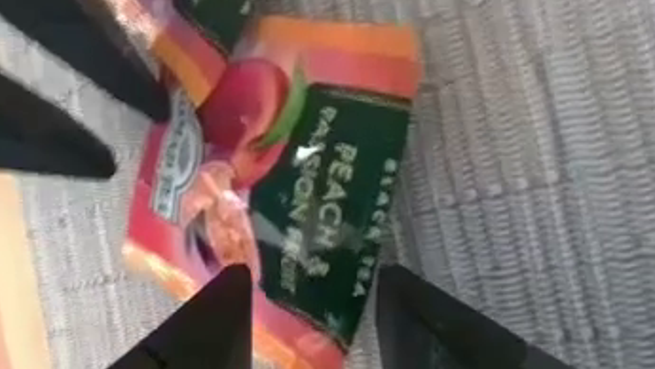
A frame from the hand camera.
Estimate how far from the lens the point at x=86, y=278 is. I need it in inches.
7 inches.

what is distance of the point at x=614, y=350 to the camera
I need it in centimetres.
9 centimetres.

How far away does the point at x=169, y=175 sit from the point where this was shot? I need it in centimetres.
13 centimetres.

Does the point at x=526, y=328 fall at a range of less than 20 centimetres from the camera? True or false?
True.

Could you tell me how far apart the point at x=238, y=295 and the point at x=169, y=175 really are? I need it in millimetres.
52 millimetres.

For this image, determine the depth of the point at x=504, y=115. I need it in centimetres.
10 centimetres.

